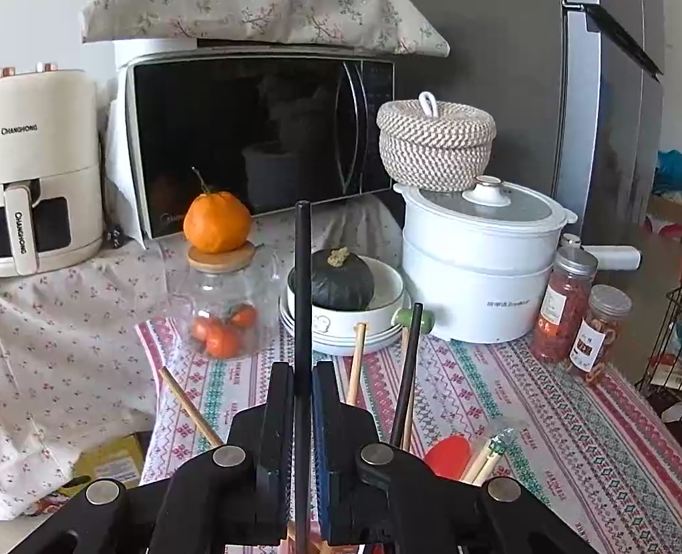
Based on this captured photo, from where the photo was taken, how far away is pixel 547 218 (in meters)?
0.473

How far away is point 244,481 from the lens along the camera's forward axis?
7.4 centimetres

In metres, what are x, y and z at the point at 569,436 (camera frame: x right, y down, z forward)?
(0.260, 0.178, 0.385)

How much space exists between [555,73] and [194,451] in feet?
2.582

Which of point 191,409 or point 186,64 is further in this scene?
point 186,64

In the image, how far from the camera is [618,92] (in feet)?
2.034

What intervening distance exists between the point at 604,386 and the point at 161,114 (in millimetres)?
684

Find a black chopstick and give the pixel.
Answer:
(301,286)

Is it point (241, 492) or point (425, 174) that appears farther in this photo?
point (425, 174)

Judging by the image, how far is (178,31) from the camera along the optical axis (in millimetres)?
398

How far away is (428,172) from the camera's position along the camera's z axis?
528mm

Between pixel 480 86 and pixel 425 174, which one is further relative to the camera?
pixel 480 86

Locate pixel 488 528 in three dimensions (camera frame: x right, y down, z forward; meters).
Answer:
(0.028, 0.047, 0.062)

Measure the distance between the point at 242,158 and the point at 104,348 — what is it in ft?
1.217

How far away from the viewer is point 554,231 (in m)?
0.452

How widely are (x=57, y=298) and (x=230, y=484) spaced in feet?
1.882

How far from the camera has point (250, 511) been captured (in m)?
0.069

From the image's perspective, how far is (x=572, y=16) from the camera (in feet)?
1.716
